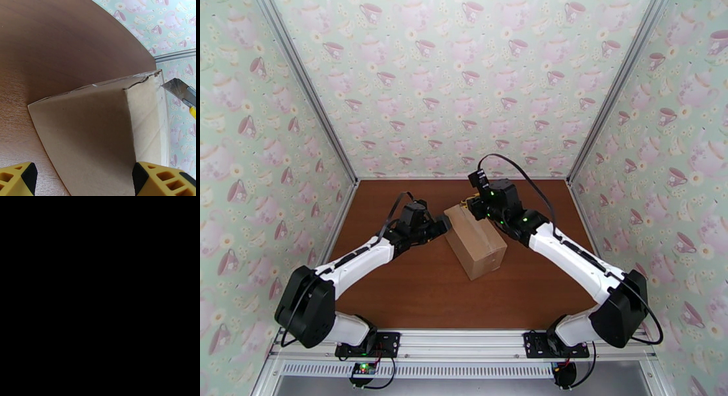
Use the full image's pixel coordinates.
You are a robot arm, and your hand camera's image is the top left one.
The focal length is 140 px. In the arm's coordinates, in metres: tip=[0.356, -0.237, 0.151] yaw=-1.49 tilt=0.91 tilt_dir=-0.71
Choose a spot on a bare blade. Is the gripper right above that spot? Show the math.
Bare blade: pixel (173, 86)
Where the gripper would land: (26, 139)
Offset right in the picture ≈ 0.069 m
Offset up in the picture ≈ 0.065 m
Picture right, in the arm's axes = (cos(yaw), sin(yaw)) = (cos(-1.49), sin(-1.49)) = (0.081, -0.997)
Picture up, in the arm's axes = (-sin(yaw), cos(yaw)) = (0.997, 0.081)
Move = offset right · picture right + offset up · picture up = 0.069 · (0.081, -0.997) + 0.065 · (0.997, 0.081) = (0.070, -0.064) m
Target = tip + move = (0.356, -0.237) + (0.070, -0.064) = (0.426, -0.301) m
Length of the move = √(0.070² + (-0.064)²) = 0.095 m
Lined up (within 0.02 m)? 0.095 ≥ 0.02, so no
